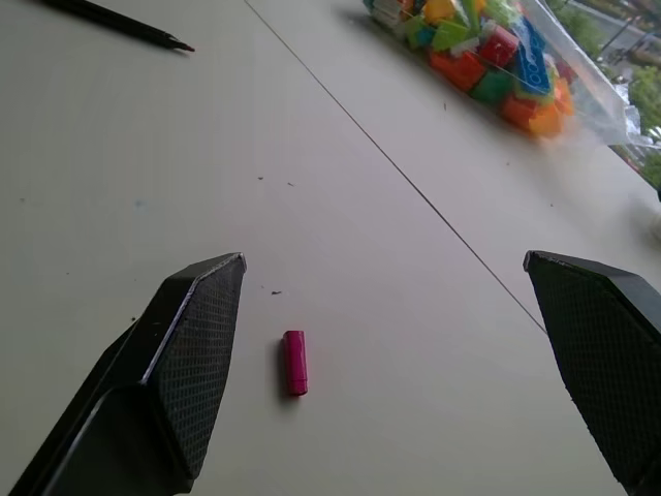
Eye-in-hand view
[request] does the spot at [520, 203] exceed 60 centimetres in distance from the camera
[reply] no
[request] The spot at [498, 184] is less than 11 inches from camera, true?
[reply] no
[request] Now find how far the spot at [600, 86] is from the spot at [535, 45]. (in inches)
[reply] Around 3.4 inches.
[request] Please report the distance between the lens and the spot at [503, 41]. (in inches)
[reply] Its depth is about 17.9 inches.
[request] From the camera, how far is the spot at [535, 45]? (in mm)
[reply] The depth is 474 millimetres.
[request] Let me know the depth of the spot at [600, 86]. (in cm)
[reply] It's roughly 44.9 centimetres from the lens.
